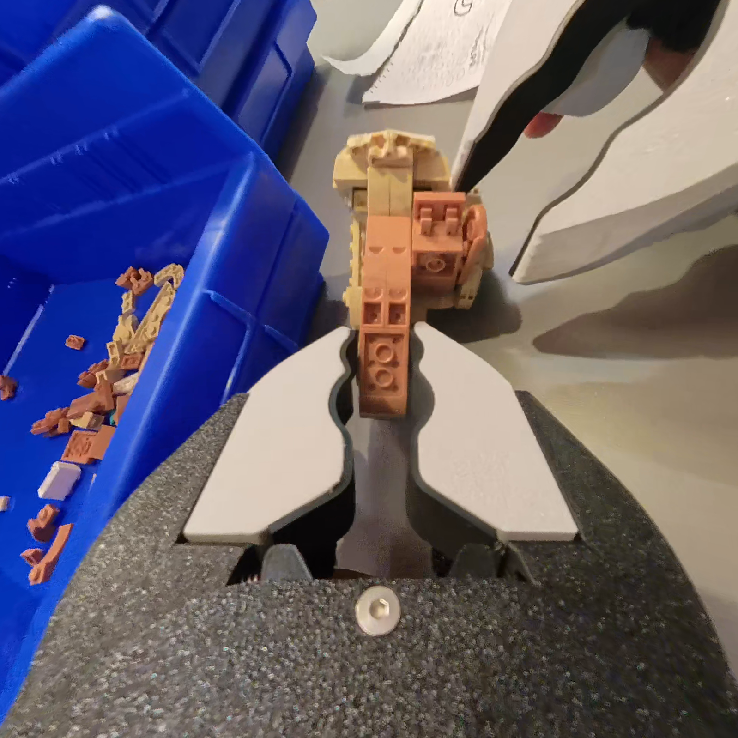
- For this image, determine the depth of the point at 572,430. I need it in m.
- 0.128 m
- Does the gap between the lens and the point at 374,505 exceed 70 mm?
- yes
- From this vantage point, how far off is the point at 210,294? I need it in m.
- 0.128 m
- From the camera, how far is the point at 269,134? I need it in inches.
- 10.4 in
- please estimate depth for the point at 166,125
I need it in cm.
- 14.1 cm
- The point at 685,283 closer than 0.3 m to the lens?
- yes
